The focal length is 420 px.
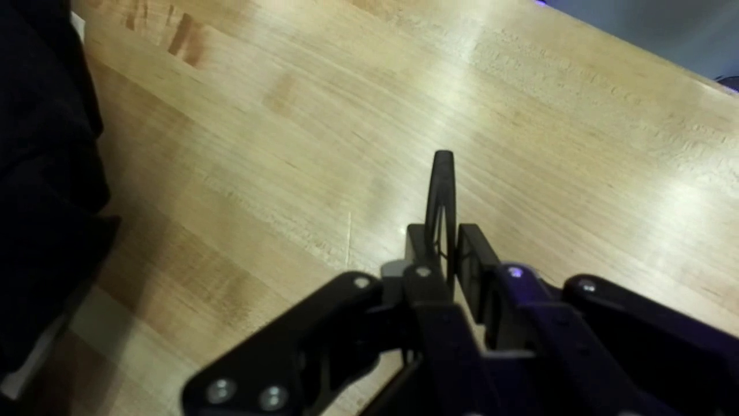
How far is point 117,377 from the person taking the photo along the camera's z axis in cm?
22.2

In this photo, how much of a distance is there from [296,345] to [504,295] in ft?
0.190

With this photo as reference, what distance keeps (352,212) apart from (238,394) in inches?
5.82

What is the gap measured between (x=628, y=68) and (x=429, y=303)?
0.191m

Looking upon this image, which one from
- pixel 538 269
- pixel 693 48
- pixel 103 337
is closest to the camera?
pixel 538 269

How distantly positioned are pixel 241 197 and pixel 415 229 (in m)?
0.113

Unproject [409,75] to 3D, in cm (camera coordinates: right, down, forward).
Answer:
(2.1, -7.3, 23.4)

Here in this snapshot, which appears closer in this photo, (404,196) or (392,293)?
(392,293)

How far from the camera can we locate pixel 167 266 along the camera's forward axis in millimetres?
230

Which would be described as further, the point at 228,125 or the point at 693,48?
the point at 693,48

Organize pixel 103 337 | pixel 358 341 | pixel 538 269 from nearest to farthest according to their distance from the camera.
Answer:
1. pixel 358 341
2. pixel 538 269
3. pixel 103 337

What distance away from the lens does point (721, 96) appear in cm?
21.2

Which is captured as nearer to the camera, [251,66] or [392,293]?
[392,293]

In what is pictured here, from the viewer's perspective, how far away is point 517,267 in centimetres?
12.9

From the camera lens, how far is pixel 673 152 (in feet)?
0.687

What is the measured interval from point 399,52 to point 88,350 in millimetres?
234

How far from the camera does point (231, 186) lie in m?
0.234

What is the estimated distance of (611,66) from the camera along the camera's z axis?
0.726ft

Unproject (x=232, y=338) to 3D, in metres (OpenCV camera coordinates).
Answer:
(-0.071, 0.067, 0.218)

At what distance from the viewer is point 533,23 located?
23.1cm

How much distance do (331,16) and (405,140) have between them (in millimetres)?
88

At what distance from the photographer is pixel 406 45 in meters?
0.237

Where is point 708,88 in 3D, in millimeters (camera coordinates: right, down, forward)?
(170, -60, 213)
